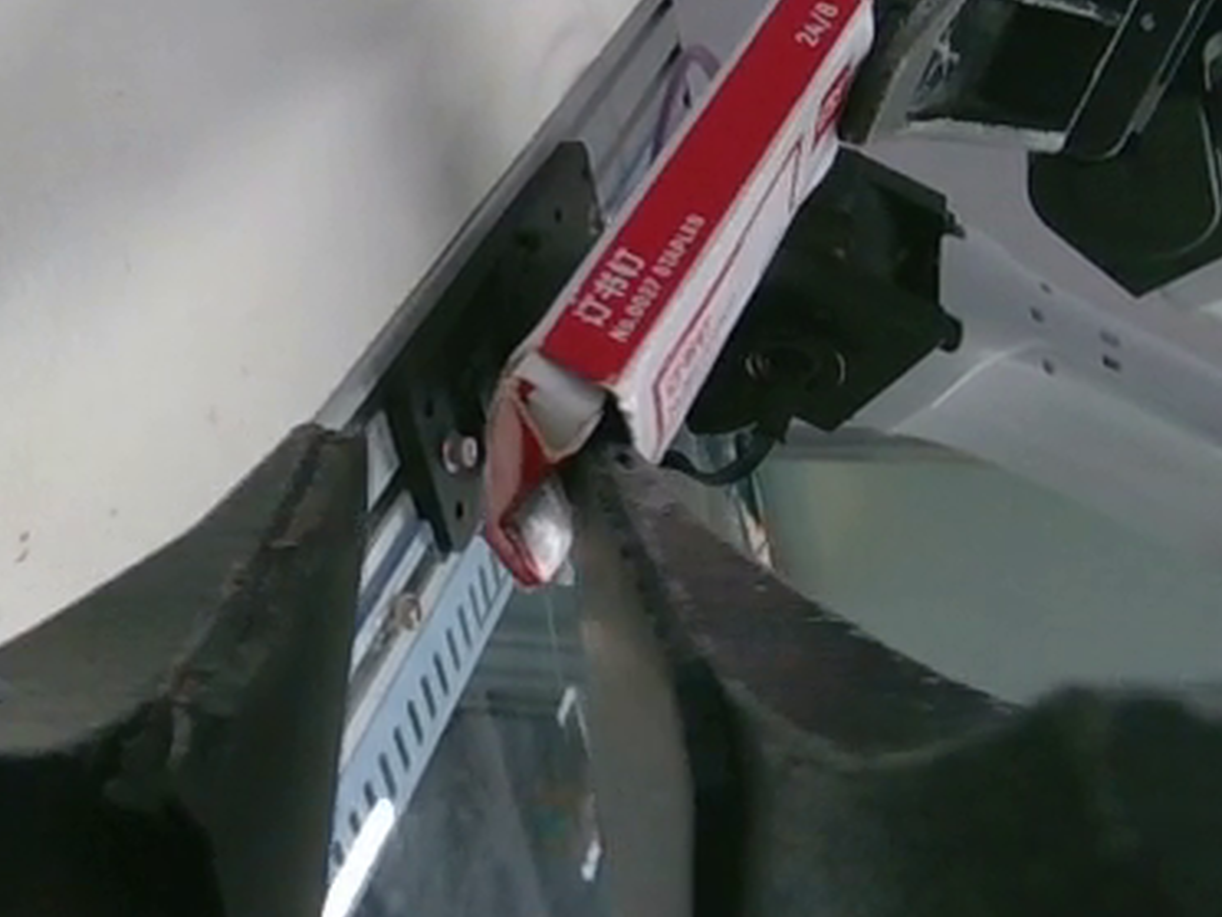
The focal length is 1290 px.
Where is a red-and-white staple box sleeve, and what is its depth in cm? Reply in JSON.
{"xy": [632, 343], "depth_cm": 13.3}
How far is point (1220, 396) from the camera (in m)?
0.426
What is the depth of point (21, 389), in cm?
25.2
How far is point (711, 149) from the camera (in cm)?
14.8
